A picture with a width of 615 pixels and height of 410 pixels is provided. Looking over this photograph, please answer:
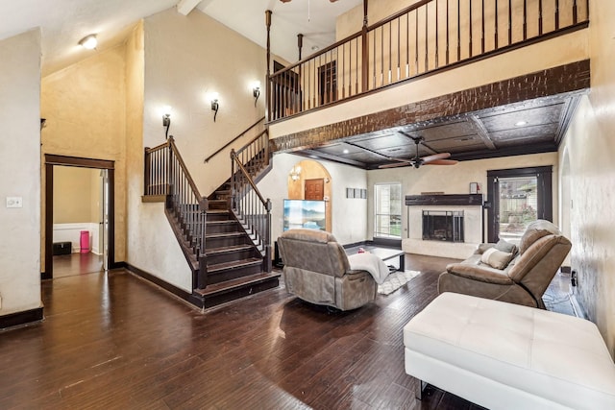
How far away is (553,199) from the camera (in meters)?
5.90

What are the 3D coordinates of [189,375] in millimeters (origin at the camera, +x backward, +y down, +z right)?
(-2209, 1384, -952)

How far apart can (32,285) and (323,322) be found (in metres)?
3.36

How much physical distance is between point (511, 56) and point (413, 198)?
5096 millimetres

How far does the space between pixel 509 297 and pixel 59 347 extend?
15.0 feet

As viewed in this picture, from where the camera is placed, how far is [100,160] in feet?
18.5

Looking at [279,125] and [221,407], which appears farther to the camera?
[279,125]

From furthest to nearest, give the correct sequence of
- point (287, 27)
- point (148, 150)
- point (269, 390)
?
point (287, 27), point (148, 150), point (269, 390)

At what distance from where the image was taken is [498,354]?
1562 mm

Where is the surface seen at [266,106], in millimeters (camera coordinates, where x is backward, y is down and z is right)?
(-5953, -2158, -890)

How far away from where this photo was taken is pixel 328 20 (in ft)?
21.1

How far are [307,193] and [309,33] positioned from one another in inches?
177

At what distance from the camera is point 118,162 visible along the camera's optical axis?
5867 mm

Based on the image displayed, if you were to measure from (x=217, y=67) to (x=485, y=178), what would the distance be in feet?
22.8

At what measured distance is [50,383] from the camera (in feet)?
6.91

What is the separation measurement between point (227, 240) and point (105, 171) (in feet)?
11.3

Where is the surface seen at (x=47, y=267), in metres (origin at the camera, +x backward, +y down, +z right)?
(-4.96, 1.14, -4.73)

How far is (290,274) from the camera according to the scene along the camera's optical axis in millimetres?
3809

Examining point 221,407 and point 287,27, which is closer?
point 221,407

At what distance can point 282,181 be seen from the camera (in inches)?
256

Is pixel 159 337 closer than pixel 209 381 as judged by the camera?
No

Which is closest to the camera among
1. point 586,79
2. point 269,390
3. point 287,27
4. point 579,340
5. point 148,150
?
point 579,340

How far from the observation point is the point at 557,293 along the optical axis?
420 cm
